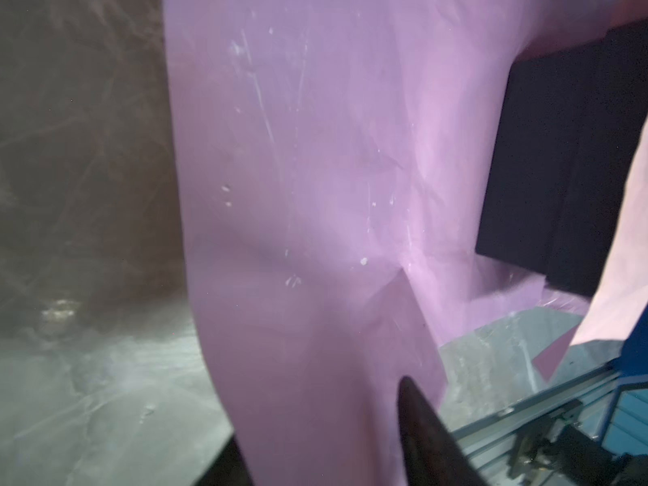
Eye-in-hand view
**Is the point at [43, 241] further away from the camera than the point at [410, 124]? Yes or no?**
No

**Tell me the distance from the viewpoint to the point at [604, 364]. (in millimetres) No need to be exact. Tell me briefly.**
It's roughly 480 mm from the lens.

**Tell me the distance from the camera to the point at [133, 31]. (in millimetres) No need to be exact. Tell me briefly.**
I'd estimate 94 mm.

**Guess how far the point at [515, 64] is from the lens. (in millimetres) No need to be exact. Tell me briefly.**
It's roughly 165 mm from the lens.

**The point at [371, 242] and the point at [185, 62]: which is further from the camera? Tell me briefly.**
Farther: the point at [371, 242]

